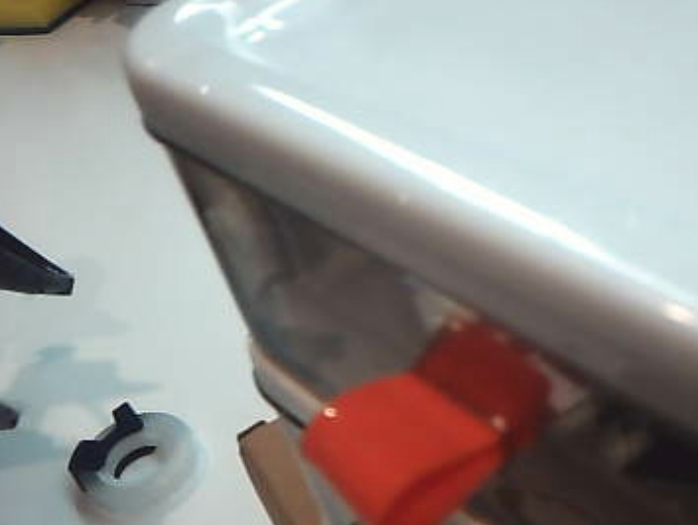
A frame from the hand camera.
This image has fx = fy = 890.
Prompt: Need depth of pixel (462, 437) from the camera.
Response: 0.094 m

Prompt: Need depth of pixel (353, 466) from the camera.
Response: 0.094 m

Prompt: Need depth of pixel (304, 233) from the camera.
Response: 0.112 m

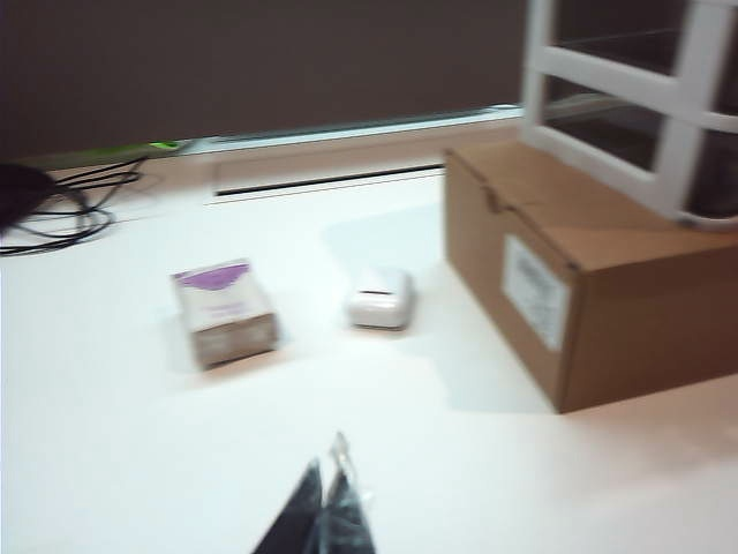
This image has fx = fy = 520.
Prompt: Need depth of pixel (51, 143) from the camera.
Response: 0.607 m

Prompt: Need depth of pixel (108, 92) from the camera.
Response: 0.589 m

Prompt: Need depth of pixel (157, 423) from the camera.
Response: 0.285 m

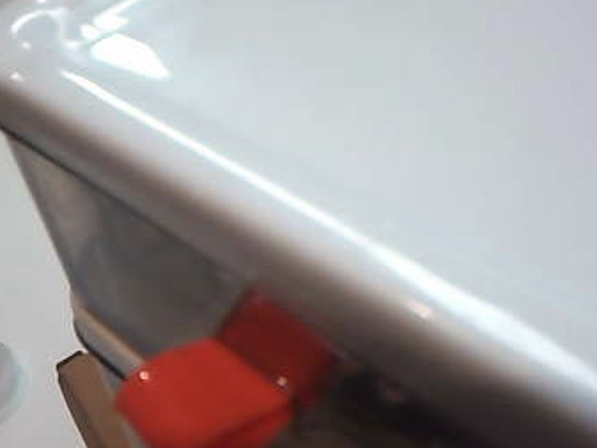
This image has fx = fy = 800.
Prompt: Need depth of pixel (34, 262) from the camera.
Response: 0.471 m

Prompt: Need depth of pixel (54, 379) from the camera.
Response: 0.398 m

Prompt: Need depth of pixel (155, 89) from the camera.
Response: 0.113 m

